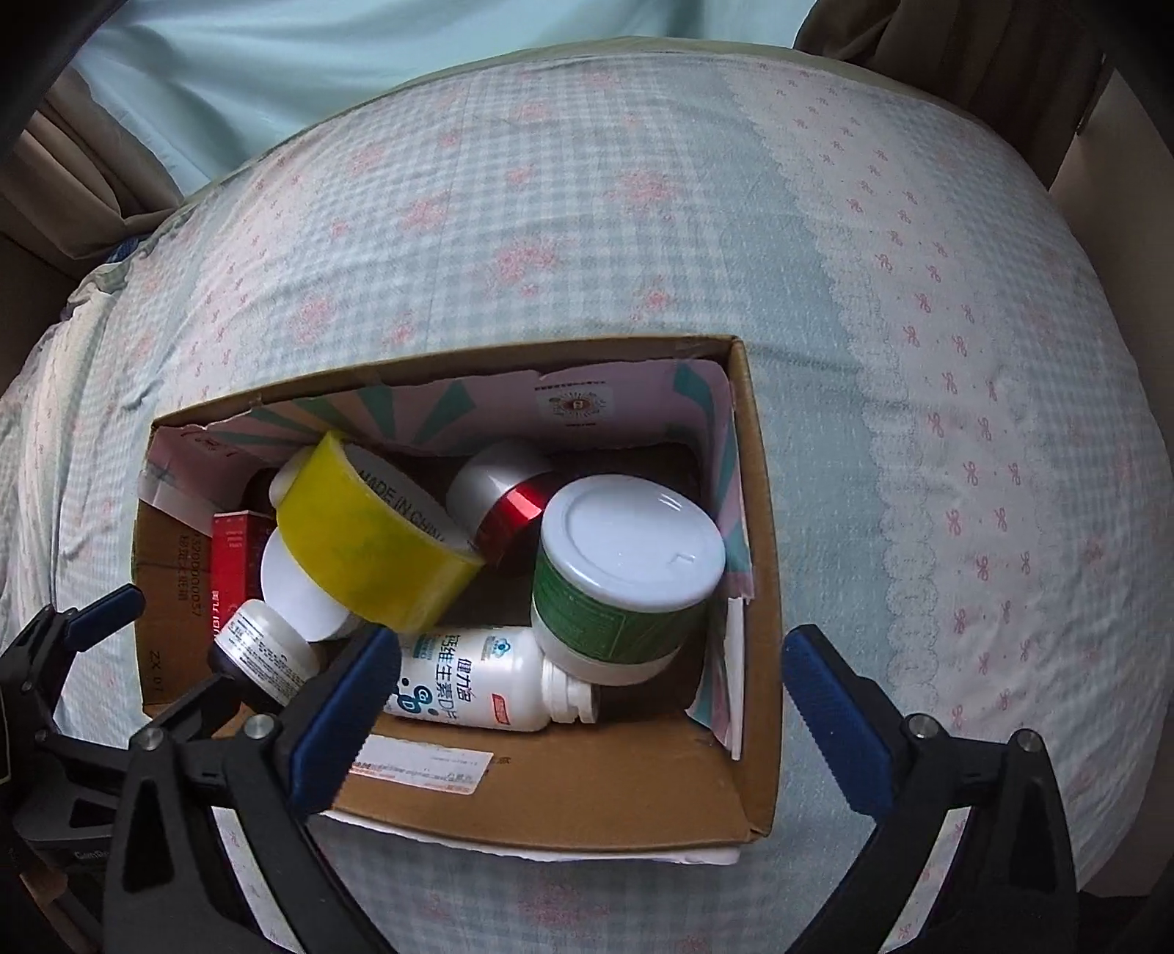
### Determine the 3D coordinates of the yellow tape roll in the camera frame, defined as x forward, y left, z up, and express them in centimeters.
(14.9, 8.2, -0.9)

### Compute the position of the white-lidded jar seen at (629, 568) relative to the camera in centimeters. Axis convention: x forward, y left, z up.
(14.8, -1.4, -2.1)

